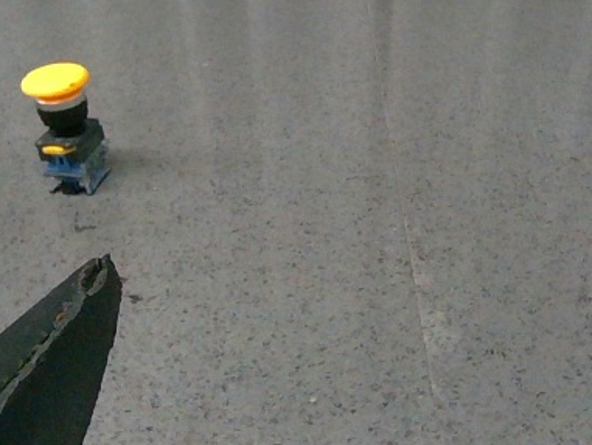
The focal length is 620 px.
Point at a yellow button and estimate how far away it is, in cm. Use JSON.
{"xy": [53, 83], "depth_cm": 35.5}
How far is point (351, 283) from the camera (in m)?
0.32
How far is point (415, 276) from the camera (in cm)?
32.3
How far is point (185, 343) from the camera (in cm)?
28.6
